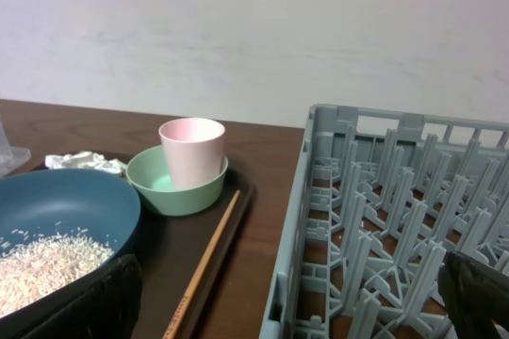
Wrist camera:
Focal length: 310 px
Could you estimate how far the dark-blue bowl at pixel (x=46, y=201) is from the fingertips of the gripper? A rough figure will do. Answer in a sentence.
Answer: The gap from the gripper tips to the dark-blue bowl at pixel (x=46, y=201) is around 365mm.
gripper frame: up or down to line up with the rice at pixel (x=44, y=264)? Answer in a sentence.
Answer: In the tool frame, the vertical direction toward the rice at pixel (x=44, y=264) is down.
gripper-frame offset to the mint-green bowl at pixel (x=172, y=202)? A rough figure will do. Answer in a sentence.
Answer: Using the gripper's own axes, the move from the fingertips to the mint-green bowl at pixel (x=172, y=202) is 126mm left, 103mm down and 217mm forward.
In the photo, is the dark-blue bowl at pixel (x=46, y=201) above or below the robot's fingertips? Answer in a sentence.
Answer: In the photo, the dark-blue bowl at pixel (x=46, y=201) is above the robot's fingertips.
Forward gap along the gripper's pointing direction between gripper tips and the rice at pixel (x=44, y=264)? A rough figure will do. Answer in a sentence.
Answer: Only counting the approach direction, the rice at pixel (x=44, y=264) is forward of the fingertip plane by 146mm.
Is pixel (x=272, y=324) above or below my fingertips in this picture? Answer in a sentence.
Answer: Pixel (x=272, y=324) appears below the fingertips in the picture.
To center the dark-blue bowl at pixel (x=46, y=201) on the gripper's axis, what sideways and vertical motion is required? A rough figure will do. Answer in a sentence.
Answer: The sideways and vertical offset from the gripper's axis to the dark-blue bowl at pixel (x=46, y=201) is 271mm left and 105mm down.
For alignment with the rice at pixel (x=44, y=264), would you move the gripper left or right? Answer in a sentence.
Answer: The lateral correction needed for the rice at pixel (x=44, y=264) is to the left.
